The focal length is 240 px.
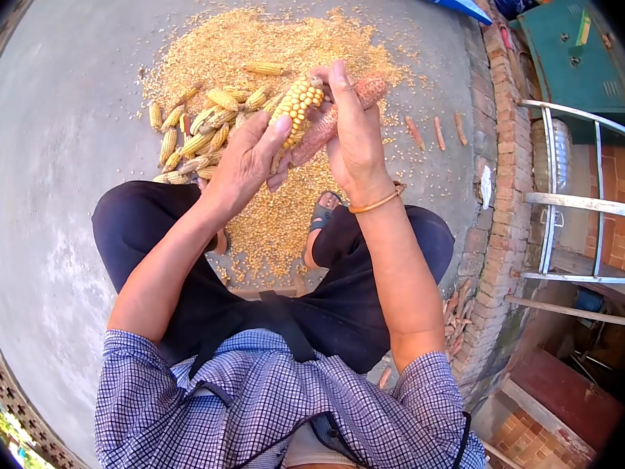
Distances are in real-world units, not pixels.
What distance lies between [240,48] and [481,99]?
3.536 feet

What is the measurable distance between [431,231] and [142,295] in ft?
1.256

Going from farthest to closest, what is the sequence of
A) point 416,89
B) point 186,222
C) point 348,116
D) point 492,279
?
point 492,279 → point 416,89 → point 186,222 → point 348,116

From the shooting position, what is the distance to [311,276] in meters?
0.793

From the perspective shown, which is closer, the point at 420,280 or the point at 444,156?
the point at 420,280

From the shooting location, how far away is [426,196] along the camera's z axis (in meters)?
0.834

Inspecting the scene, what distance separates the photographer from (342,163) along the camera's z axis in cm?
23.7

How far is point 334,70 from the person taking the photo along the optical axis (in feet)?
0.595

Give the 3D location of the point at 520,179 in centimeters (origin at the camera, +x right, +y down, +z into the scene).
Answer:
(97.9, -25.1, 78.9)

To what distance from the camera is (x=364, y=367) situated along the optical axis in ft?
1.333

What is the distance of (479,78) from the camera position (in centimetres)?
78.8

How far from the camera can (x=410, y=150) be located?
791mm

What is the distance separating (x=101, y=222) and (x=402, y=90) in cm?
96.0

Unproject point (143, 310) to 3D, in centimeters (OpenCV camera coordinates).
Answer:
(-19.8, 9.0, 22.1)

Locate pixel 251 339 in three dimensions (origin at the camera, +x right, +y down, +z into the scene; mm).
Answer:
(-92, 161, 335)

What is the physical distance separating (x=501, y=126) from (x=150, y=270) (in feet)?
4.464

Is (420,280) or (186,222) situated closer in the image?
(186,222)

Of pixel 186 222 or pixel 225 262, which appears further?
pixel 225 262

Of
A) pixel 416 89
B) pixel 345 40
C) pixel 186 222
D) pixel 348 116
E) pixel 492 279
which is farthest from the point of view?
pixel 492 279

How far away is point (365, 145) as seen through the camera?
0.660 ft

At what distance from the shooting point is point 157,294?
22.8cm

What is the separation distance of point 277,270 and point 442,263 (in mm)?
554

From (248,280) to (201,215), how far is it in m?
0.574
